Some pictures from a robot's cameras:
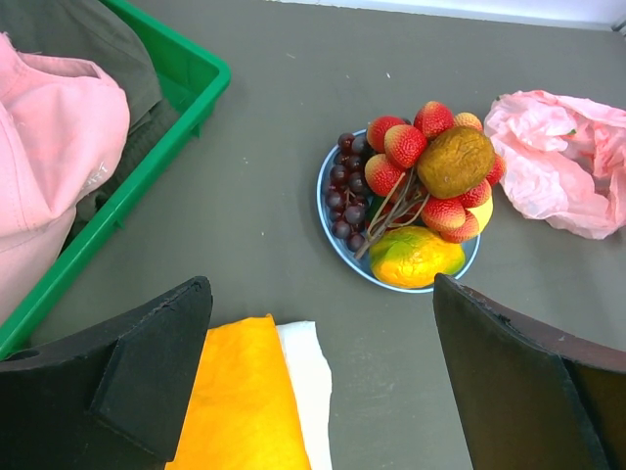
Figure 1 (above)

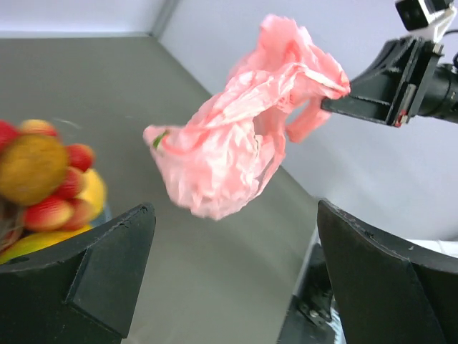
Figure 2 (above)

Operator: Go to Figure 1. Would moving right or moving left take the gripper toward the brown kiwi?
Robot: Right
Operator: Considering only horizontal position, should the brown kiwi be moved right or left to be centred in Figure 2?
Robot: Right
